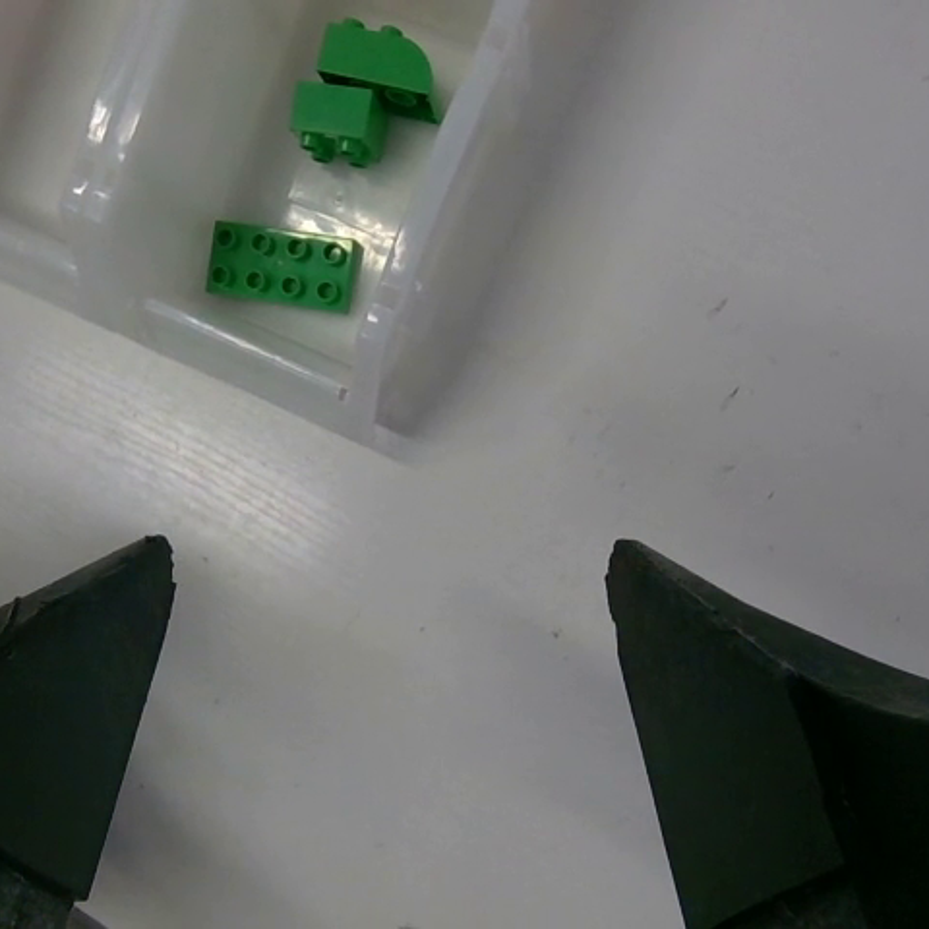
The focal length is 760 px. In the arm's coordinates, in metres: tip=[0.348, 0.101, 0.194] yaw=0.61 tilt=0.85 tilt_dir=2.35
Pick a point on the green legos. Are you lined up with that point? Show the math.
Green legos: pixel (283, 266)
Where the gripper would land if it went straight down: (486, 485)
Offset right in the image ≈ -0.086 m
Offset up in the image ≈ 0.094 m
Image right, in the arm's axes = (cos(yaw), sin(yaw)) = (cos(0.61), sin(0.61)) = (0.820, 0.573)
Image up, in the arm's axes = (-sin(yaw), cos(yaw)) = (-0.573, 0.820)
Move = offset right × image right + offset up × image up = -0.086 × (0.820, 0.573) + 0.094 × (-0.573, 0.820) = (-0.124, 0.028) m
New position = tip + move = (0.348, 0.101) + (-0.124, 0.028) = (0.224, 0.129) m
Length of the move = √((-0.124)² + 0.028²) = 0.127 m
Lined up (within 0.02 m)? 0.127 ≥ 0.02, so no
